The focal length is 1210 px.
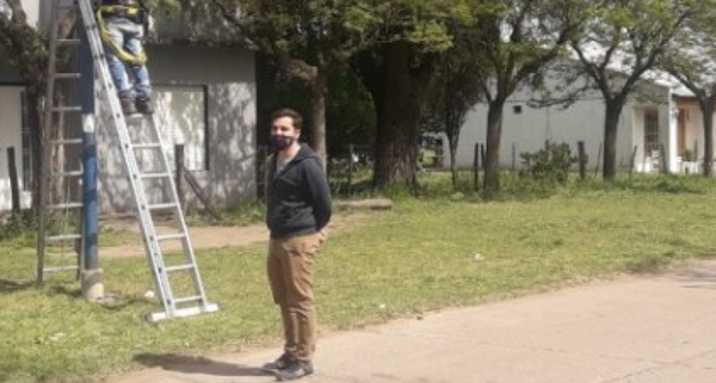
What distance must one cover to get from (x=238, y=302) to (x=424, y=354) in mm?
2687

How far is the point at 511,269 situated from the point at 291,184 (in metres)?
5.73

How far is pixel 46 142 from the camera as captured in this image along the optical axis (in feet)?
35.8

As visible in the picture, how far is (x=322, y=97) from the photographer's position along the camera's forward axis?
21718 millimetres

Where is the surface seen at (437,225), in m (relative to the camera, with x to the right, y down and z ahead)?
(1.22, 0.52, 18.71)

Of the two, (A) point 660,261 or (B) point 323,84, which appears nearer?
(A) point 660,261

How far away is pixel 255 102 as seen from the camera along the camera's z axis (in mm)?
24685

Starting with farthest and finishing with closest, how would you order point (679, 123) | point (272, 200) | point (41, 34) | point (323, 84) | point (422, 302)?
point (679, 123) → point (323, 84) → point (41, 34) → point (422, 302) → point (272, 200)

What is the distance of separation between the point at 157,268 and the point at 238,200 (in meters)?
14.1

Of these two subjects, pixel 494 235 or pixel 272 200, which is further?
pixel 494 235

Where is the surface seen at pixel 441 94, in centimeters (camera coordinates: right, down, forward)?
(201, -234, 2926)

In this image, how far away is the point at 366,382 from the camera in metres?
7.94

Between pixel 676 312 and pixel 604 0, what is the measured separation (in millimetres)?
14071

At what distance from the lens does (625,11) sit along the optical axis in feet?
77.8

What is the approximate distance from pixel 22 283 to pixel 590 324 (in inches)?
217

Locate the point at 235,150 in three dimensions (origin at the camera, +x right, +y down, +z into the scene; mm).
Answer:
(-2440, -814, 24030)

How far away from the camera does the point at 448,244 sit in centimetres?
1606

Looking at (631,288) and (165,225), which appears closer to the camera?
(631,288)

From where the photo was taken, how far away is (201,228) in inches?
747

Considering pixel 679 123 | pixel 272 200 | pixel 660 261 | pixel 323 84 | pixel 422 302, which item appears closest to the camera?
pixel 272 200

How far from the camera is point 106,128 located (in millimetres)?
20071

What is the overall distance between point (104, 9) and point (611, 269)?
20.5 ft

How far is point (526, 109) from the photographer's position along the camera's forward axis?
143 feet
